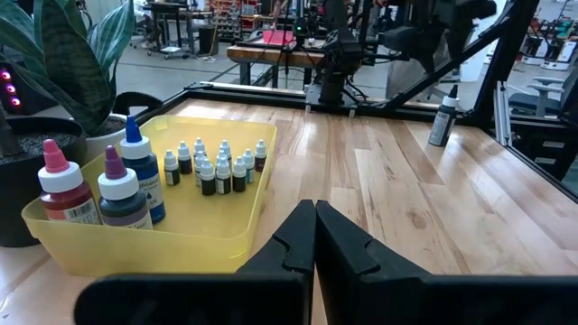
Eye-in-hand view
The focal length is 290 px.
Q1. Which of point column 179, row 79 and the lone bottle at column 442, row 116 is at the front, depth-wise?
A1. the lone bottle at column 442, row 116

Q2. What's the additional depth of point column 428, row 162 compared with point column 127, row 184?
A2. 0.289 meters

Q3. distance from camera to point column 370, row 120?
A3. 0.695 meters

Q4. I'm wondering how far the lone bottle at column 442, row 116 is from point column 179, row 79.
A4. 3.178 meters

